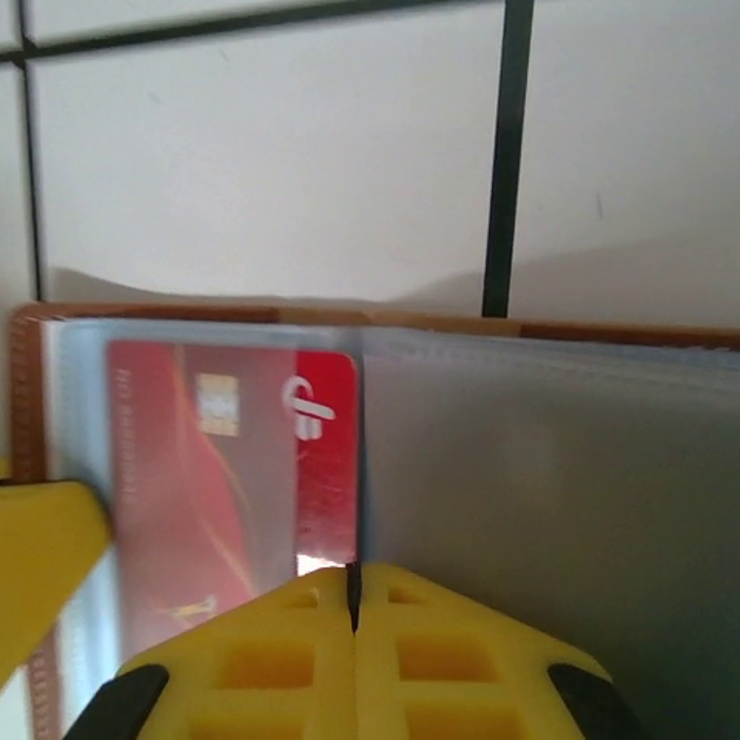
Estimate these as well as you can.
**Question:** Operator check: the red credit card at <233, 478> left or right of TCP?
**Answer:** To reach the red credit card at <233, 478>, the hand has to go left.

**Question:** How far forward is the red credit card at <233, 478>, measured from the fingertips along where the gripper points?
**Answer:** Only counting the approach direction, the red credit card at <233, 478> is forward of the fingertip plane by 2.2 cm.

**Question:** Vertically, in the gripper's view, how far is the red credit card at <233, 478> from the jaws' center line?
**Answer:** In the tool frame, the up-or-down offset from the tool line to the red credit card at <233, 478> is 0.7 cm up.

